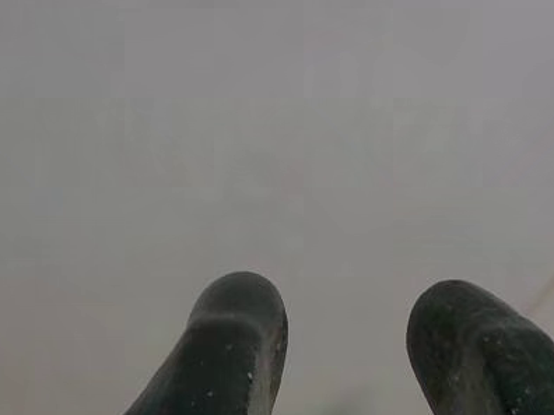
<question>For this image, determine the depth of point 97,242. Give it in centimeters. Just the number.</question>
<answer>32</answer>
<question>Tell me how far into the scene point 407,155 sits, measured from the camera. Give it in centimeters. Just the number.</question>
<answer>27</answer>
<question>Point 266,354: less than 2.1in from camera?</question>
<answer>No.</answer>
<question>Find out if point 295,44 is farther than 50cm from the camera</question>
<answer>No.</answer>
